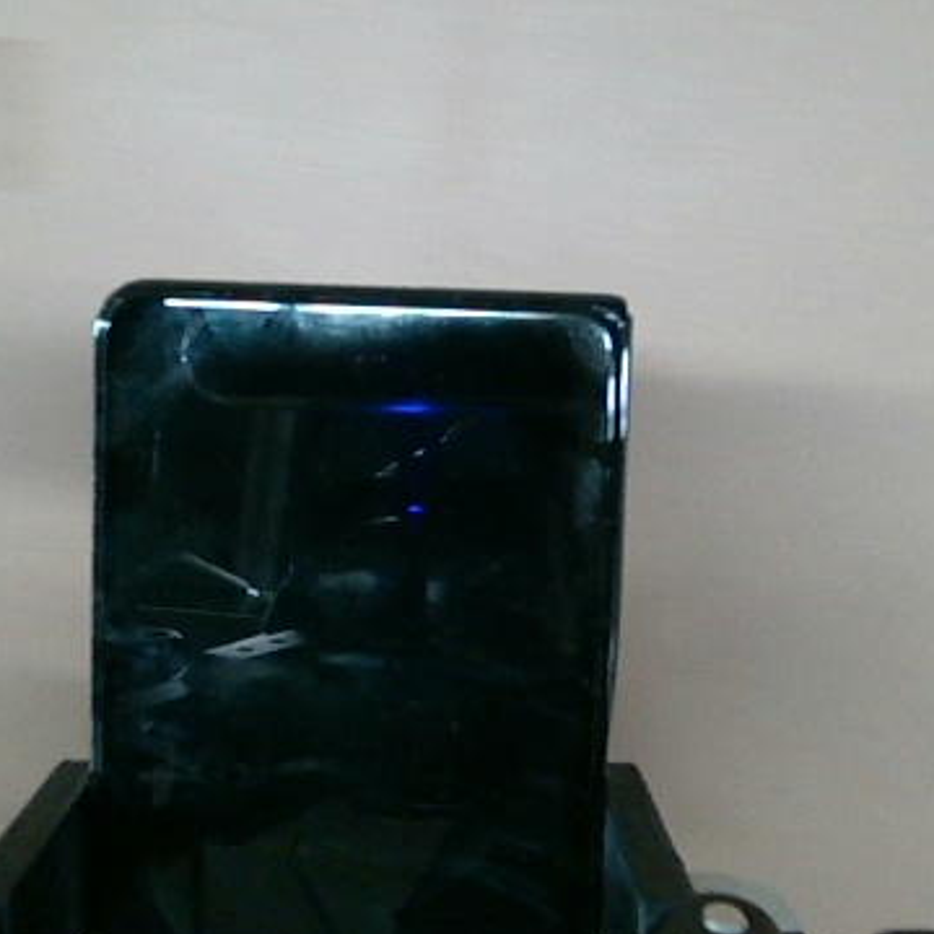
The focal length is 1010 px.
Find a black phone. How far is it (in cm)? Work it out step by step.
Position in the image: (359, 486)
Edge pixels: (95, 656), (612, 662)
Span in pixels = √((612 − 95)² + (662 − 656)²) = 517 px
Real span ≈ 6.8 cm
Depth = focal length × real span / span in pixels = 1010 × 6.8 / 517 = 13.3 cm
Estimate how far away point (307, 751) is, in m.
0.132
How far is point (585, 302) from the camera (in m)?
0.128
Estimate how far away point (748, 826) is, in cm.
22.4
